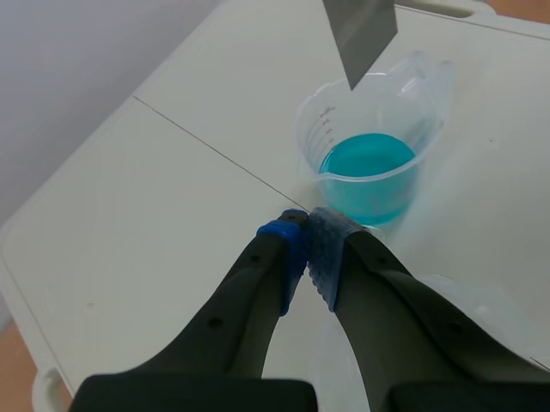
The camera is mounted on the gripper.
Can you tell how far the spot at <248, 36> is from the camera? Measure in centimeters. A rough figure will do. 42
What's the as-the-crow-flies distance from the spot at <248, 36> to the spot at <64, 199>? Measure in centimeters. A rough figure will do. 30
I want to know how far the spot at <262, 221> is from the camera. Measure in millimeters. 303
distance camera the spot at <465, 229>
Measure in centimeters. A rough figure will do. 25
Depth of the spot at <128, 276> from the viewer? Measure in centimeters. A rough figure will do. 32
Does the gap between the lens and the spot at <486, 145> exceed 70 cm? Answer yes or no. no
